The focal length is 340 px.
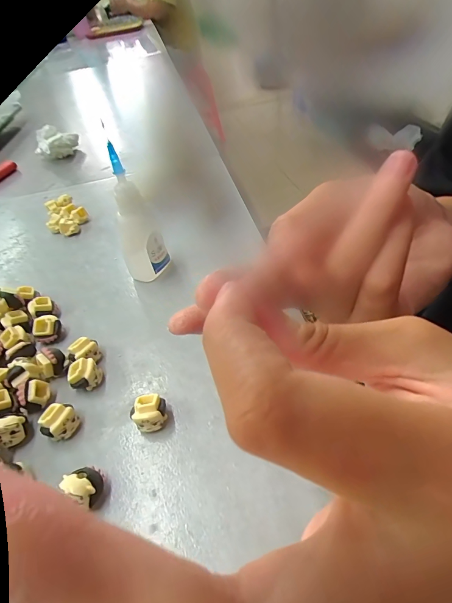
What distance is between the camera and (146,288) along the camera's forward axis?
0.797 feet

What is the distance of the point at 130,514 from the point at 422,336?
0.130 metres

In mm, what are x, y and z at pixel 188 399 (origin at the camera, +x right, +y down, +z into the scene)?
(-19, 50, 175)

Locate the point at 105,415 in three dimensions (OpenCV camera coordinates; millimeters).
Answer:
(-62, 58, 175)

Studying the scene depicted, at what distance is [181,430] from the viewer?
0.163 m

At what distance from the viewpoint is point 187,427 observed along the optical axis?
16.4cm

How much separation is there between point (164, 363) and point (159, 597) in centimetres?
15.5

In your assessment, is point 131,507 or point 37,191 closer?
point 131,507

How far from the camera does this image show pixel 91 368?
18.1 centimetres

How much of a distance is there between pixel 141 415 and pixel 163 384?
27 millimetres

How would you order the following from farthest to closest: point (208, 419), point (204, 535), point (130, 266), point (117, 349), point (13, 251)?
point (13, 251) → point (130, 266) → point (117, 349) → point (208, 419) → point (204, 535)

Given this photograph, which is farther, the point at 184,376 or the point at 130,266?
the point at 130,266

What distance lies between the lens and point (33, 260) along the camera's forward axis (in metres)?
0.286

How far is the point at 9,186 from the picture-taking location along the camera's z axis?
424 millimetres

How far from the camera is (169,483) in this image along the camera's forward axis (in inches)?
5.79

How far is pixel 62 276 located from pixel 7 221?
139 mm

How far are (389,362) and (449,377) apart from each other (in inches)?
0.54

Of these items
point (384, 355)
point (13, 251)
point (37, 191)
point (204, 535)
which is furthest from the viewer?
point (37, 191)

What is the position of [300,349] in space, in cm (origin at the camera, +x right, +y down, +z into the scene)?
(2.0, 1.3, 9.2)

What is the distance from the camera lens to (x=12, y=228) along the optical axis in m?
0.330

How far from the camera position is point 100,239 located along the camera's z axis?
29.7 centimetres

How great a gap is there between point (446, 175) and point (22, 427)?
0.361m

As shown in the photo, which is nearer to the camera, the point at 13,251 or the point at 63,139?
the point at 13,251
